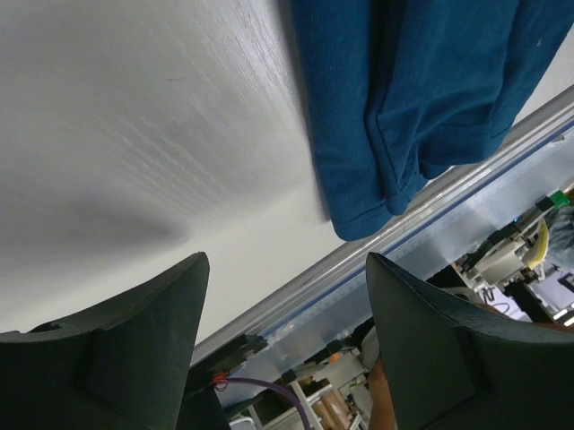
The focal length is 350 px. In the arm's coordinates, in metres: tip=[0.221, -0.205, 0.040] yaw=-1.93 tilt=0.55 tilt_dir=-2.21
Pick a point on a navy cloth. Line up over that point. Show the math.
Navy cloth: pixel (419, 85)
Going straight down, the gripper lands at: (246, 215)
Gap right in the image ≈ 0.060 m
Gap up in the image ≈ 0.063 m
Image right, in the arm's axes = (cos(yaw), sin(yaw)) = (cos(-1.93), sin(-1.93)) = (-0.352, -0.936)
Image up, in the arm's axes = (-sin(yaw), cos(yaw)) = (0.936, -0.352)
Move = gap right × image right + gap up × image up = 0.060 × (-0.352, -0.936) + 0.063 × (0.936, -0.352) = (0.038, -0.078) m
Goal = tip + move = (0.221, -0.205) + (0.038, -0.078) = (0.259, -0.283) m
Distance to move = √(0.038² + (-0.078)²) = 0.087 m
Lined up before moving (within 0.02 m)? 0.087 ≥ 0.02, so no
